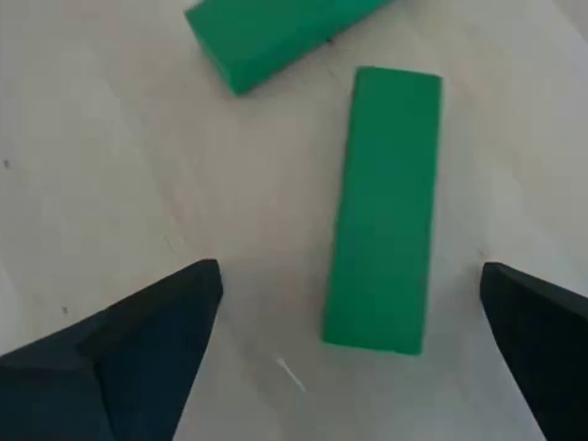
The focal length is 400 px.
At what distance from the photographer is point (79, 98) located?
122 millimetres

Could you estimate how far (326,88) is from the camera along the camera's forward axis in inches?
4.77

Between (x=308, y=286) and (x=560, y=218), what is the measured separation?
0.077m

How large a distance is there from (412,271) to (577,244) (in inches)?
2.15

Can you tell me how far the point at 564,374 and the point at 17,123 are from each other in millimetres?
155

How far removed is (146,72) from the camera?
4.87 inches

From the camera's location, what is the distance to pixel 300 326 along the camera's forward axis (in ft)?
0.353

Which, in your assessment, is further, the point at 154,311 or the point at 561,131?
the point at 561,131

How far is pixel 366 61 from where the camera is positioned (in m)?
0.123

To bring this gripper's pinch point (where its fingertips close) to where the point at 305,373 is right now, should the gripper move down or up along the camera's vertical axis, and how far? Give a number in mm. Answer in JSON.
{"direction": "down", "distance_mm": 23}

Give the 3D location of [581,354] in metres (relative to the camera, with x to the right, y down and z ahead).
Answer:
(0.053, 0.025, 0.069)

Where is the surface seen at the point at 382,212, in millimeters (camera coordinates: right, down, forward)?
(23, -2, 101)

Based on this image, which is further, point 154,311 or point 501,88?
point 501,88

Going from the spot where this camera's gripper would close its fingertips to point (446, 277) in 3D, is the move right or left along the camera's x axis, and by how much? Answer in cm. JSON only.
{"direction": "right", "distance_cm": 2.7}

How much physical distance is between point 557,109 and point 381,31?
6.1 centimetres

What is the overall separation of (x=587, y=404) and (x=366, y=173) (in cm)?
6.7

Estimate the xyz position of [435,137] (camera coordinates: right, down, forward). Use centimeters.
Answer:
(3.8, -2.2, 10.4)

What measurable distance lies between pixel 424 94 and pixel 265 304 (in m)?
0.072

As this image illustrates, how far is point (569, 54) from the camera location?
122 millimetres

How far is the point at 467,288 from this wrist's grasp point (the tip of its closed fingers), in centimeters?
3.2

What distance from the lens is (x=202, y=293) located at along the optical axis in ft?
0.326

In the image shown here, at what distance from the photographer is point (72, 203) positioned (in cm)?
11.6

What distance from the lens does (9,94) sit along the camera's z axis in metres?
0.123

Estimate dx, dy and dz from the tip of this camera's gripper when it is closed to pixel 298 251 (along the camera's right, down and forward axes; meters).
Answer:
(-0.015, -0.009, 0.003)

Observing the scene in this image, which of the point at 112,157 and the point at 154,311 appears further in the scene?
the point at 112,157
